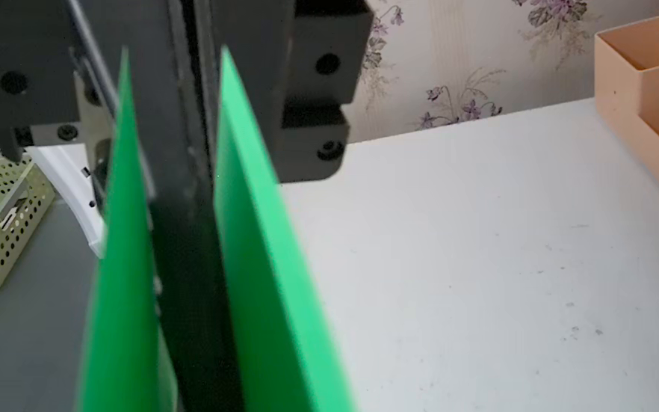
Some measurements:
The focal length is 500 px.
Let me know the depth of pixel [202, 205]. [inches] 2.8 inches
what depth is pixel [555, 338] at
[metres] 0.485 metres
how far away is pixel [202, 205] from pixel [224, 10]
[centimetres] 3.6 centimetres
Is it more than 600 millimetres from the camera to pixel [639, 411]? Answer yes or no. No
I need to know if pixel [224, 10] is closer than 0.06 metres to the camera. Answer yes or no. No
